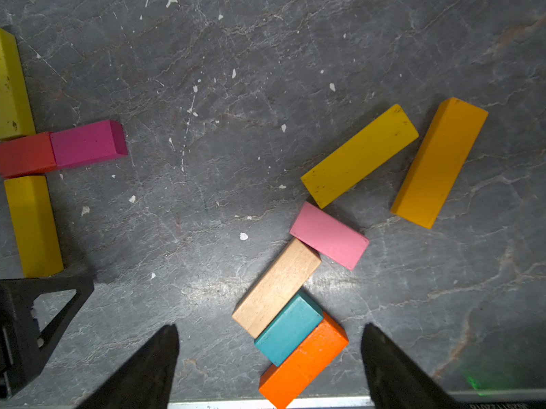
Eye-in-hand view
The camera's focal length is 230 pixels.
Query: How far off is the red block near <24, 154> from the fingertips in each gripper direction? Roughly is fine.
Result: left: 9 inches / up: 1 inch / forward: 6 inches
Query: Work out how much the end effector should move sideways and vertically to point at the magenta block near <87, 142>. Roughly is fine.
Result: left: 7 inches / up: 2 inches
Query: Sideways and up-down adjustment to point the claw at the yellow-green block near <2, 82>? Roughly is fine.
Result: left: 10 inches / up: 3 inches
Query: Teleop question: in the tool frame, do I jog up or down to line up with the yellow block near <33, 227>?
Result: down
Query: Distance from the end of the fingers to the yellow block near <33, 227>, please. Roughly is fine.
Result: 10 inches
